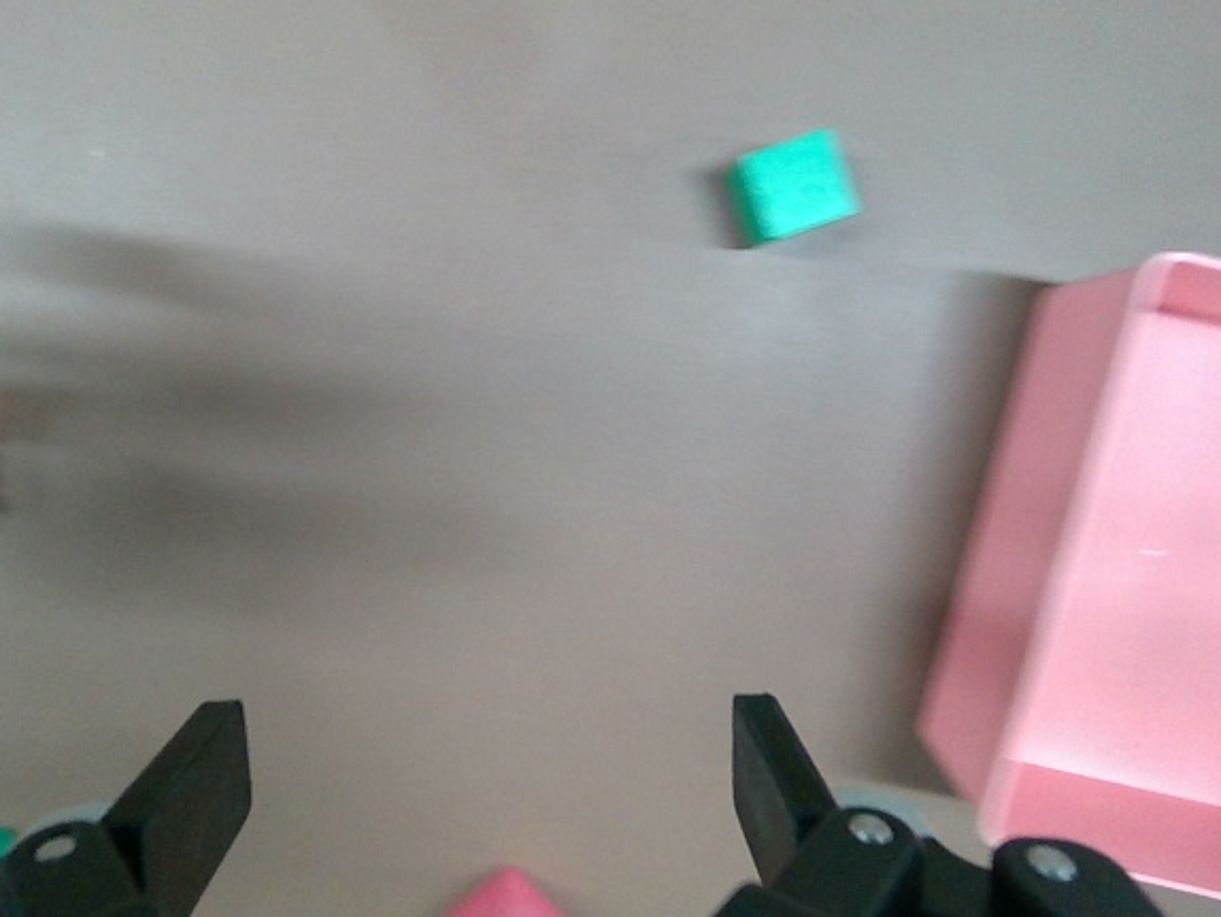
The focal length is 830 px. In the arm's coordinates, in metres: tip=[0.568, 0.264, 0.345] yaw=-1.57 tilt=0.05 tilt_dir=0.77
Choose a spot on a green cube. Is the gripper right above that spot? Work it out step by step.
Green cube: pixel (788, 188)
Going straight down, the gripper lands at: (541, 459)
Error right in the picture ~ 0.138 m
Error up in the picture ~ 0.155 m
Picture right, in the arm's axes = (cos(yaw), sin(yaw)) = (cos(-1.57), sin(-1.57)) = (0.001, -1.000)
Picture up, in the arm's axes = (-sin(yaw), cos(yaw)) = (1.000, 0.001)
Move = error right * picture right + error up * picture up = 0.138 * (0.001, -1.000) + 0.155 * (1.000, 0.001) = (0.155, -0.138) m
Target = tip + move = (0.568, 0.264) + (0.155, -0.138) = (0.723, 0.126) m
Length of the move = sqrt(0.155**2 + (-0.138)**2) = 0.208 m
Lined up (within 0.02 m)? 0.208 >= 0.02, so no
